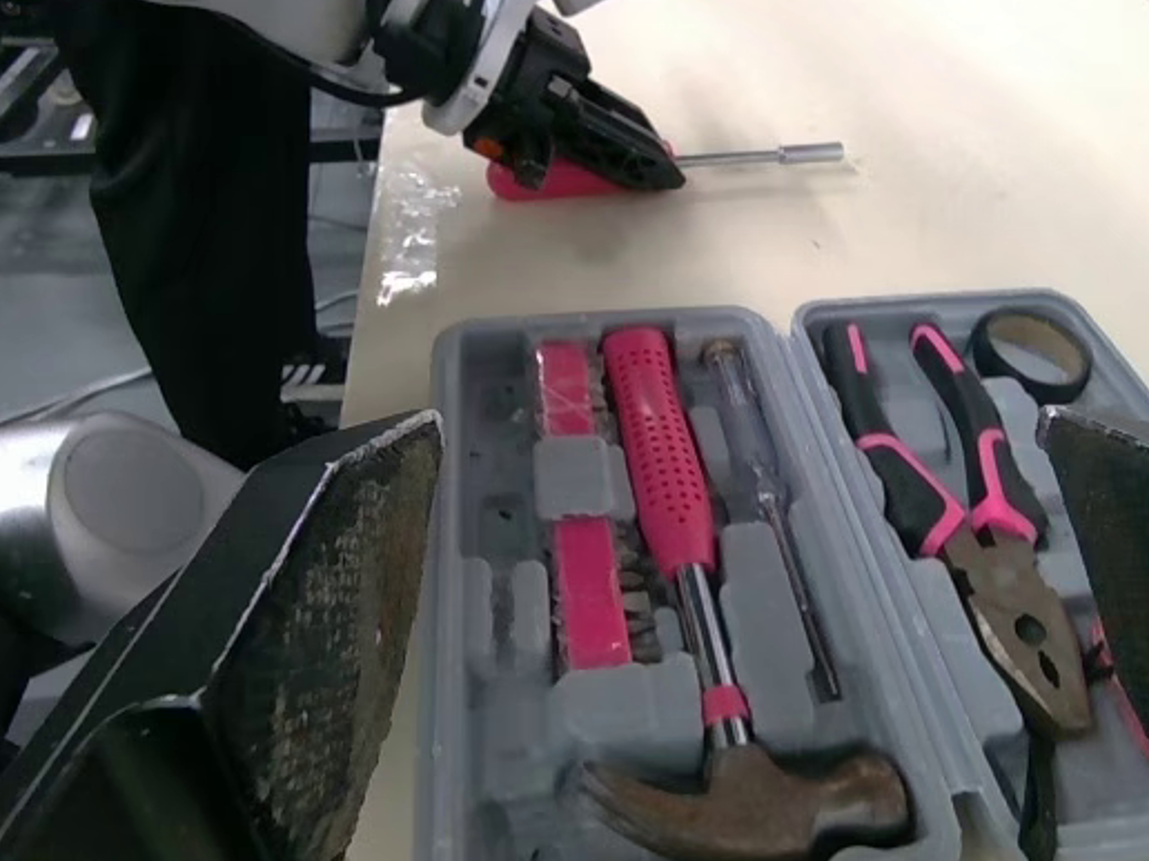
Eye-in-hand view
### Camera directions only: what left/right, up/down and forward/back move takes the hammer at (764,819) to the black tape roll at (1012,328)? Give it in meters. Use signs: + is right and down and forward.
(+0.110, -0.123, +0.129)

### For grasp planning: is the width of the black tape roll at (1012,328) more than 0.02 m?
yes

